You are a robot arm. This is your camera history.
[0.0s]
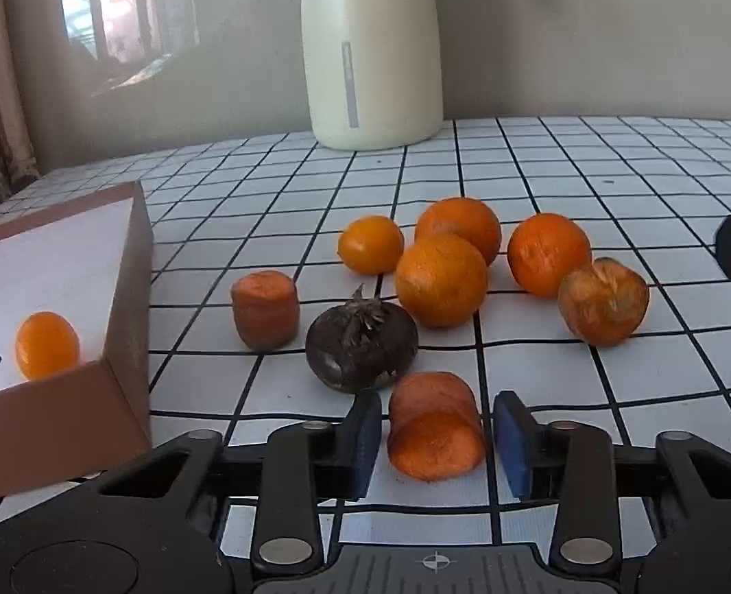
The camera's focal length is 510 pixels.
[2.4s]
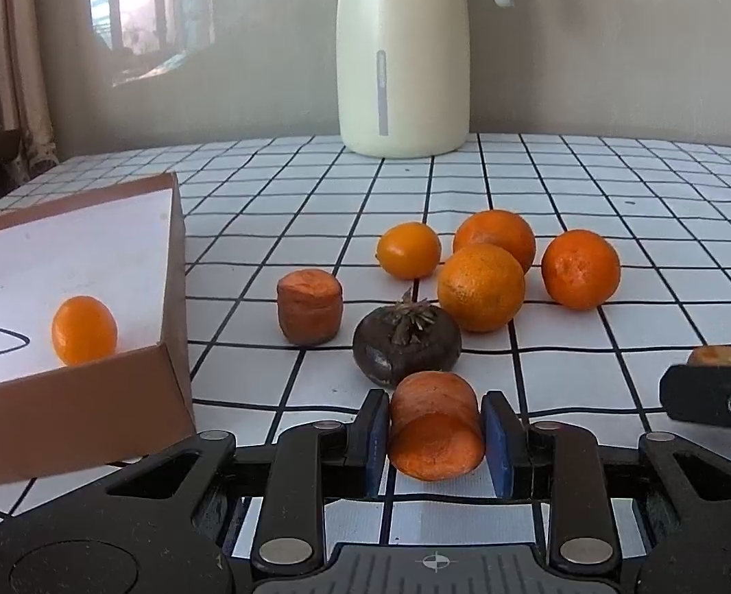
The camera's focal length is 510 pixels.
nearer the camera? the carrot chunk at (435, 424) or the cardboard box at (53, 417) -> The carrot chunk
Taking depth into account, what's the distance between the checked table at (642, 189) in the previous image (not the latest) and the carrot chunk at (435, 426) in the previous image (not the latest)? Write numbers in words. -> Twenty-eight centimetres
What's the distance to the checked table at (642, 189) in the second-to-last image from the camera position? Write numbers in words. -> Thirty-three centimetres
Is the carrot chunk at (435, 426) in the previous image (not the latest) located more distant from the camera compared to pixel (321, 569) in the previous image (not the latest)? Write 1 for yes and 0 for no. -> 1
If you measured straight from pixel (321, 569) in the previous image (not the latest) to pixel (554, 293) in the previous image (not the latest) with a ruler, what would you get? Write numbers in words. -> Nineteen centimetres
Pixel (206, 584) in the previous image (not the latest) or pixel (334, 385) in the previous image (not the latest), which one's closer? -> Pixel (206, 584) in the previous image (not the latest)
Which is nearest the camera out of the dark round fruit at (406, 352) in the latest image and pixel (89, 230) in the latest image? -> The dark round fruit at (406, 352) in the latest image
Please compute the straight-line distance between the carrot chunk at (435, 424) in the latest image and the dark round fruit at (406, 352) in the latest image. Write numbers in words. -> Six centimetres
